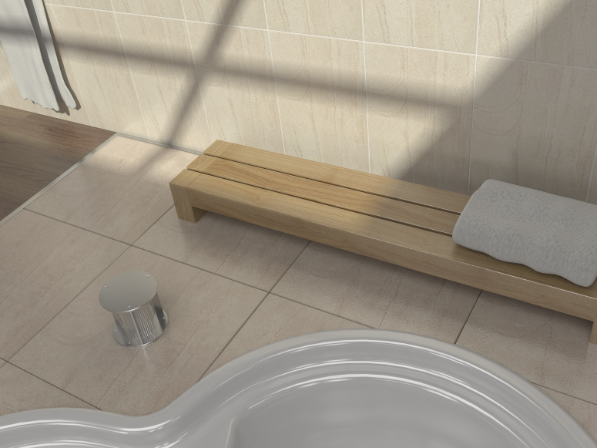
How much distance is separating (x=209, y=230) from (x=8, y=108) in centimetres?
137

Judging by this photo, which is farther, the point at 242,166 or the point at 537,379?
the point at 242,166

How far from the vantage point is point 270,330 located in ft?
5.69

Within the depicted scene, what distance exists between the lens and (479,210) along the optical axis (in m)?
1.68

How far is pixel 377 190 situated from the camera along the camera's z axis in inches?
75.5

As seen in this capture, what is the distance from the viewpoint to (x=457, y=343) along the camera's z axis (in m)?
1.65

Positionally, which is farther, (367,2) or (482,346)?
(367,2)

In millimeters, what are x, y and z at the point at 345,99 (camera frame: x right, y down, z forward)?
(135, -358, 1977)

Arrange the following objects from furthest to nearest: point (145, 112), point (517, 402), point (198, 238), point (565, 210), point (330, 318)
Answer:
point (145, 112) → point (198, 238) → point (330, 318) → point (565, 210) → point (517, 402)

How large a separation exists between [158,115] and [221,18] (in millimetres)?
542

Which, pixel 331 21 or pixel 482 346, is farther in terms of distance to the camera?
pixel 331 21

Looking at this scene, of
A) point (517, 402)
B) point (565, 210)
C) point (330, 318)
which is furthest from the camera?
point (330, 318)

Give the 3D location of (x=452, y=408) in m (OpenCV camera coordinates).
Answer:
(0.36, 0.43, 1.61)

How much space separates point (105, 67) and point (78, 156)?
348 mm

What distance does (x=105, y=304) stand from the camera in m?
1.68

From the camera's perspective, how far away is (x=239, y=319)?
1.78 metres

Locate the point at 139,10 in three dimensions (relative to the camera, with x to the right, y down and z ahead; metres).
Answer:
(-0.51, -0.69, 2.17)

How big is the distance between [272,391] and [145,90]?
124 cm

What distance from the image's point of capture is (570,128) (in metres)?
1.69

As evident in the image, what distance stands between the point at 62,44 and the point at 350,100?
117cm

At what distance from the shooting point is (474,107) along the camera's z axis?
179 cm

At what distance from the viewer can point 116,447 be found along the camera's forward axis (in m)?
1.56

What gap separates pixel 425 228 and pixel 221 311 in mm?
575
